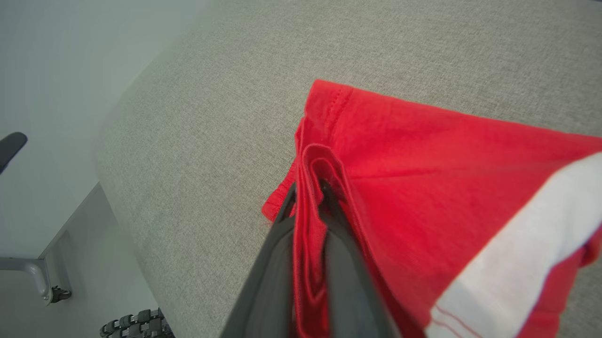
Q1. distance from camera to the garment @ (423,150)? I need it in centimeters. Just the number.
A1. 16.0

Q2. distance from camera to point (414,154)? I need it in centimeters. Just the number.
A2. 16.0

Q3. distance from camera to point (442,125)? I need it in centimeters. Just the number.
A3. 15.6

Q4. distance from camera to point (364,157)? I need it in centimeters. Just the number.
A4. 16.1

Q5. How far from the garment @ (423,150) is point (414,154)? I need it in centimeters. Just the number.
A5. 0.7

